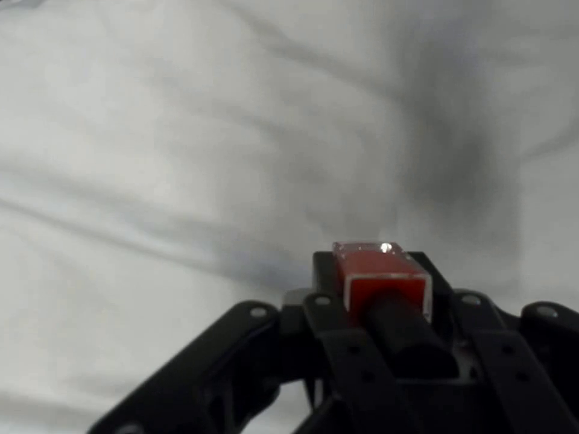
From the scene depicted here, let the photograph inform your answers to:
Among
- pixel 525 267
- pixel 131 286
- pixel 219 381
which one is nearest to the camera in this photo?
pixel 219 381

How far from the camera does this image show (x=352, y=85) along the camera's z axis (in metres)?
0.197

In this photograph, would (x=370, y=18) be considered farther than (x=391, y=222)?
No

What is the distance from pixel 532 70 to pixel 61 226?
0.236m

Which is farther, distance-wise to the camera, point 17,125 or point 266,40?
point 17,125

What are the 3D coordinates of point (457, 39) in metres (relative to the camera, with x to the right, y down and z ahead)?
(0.071, -0.075, 0.187)

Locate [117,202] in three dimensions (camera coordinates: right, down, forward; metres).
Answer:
(-0.087, -0.007, 0.225)

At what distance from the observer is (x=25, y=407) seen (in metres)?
0.259

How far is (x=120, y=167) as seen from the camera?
0.220 meters

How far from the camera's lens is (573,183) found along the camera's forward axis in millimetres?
197

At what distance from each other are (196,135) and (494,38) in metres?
0.137

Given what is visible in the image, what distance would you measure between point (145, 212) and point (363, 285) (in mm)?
133

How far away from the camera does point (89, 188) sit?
0.225m

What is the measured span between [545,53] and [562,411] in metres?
0.160

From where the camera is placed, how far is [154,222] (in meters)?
0.226

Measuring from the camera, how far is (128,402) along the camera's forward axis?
0.088 metres

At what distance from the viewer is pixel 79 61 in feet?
0.682
